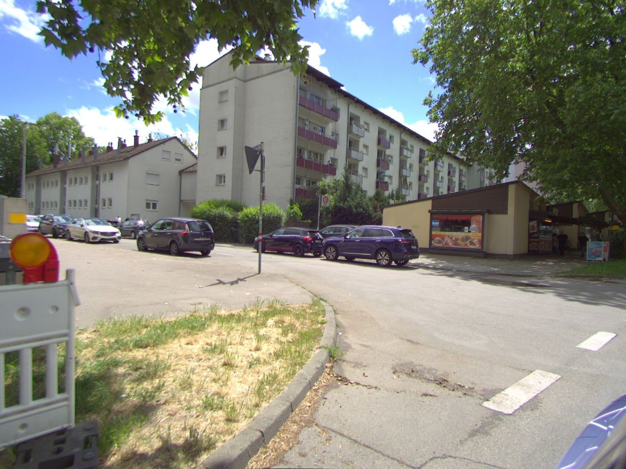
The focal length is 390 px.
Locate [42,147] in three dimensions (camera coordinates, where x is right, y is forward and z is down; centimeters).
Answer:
(-5138, 7089, -1595)

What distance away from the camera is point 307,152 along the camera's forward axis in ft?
127

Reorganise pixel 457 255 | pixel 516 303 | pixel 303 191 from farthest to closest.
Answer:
pixel 303 191
pixel 457 255
pixel 516 303

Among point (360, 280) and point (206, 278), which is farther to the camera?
point (360, 280)

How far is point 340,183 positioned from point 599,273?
55.5 ft

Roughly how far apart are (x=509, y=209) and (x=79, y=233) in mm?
24915

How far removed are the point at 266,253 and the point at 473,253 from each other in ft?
40.3

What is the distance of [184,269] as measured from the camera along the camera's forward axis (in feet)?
35.7

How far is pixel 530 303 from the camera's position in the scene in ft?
28.4

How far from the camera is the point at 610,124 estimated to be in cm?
1671

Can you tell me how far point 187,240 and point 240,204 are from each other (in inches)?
641

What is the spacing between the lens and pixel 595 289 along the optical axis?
1151 cm

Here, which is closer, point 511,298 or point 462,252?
point 511,298

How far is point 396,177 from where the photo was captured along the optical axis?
184 ft

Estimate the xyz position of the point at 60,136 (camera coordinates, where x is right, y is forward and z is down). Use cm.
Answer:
(-4646, 6857, -1735)

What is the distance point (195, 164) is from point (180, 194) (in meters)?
3.84

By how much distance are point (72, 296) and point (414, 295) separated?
277 inches

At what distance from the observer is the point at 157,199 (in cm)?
4187

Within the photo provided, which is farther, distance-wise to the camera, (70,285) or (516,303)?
(516,303)

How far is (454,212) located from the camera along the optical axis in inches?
937

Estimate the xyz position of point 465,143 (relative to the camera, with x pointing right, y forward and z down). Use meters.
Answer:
(11.06, 28.99, -6.42)

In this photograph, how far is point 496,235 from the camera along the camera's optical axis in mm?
23050

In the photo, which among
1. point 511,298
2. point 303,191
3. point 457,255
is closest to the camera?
point 511,298
